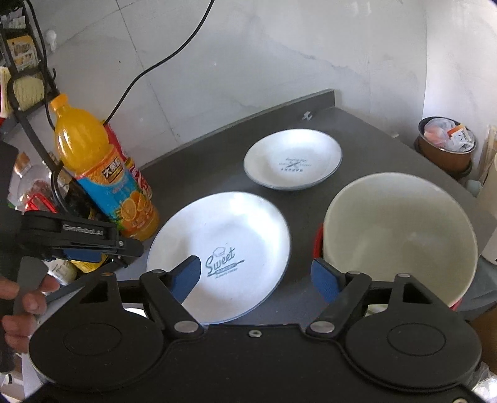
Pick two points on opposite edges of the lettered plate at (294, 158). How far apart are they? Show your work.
Actual size ≈ 17.6 cm
Opposite edges: (244, 159), (341, 159)
Size in pixels = 341 - 244 = 97 px
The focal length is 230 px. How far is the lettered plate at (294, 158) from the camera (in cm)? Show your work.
Depth = focal length × actual size / size in pixels = 230 × 17.6 / 97 = 41.7 cm
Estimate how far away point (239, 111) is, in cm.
50.4
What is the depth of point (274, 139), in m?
0.461
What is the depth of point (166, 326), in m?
0.055
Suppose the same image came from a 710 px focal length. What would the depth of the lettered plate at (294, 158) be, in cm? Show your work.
Depth = focal length × actual size / size in pixels = 710 × 17.6 / 97 = 128.8 cm
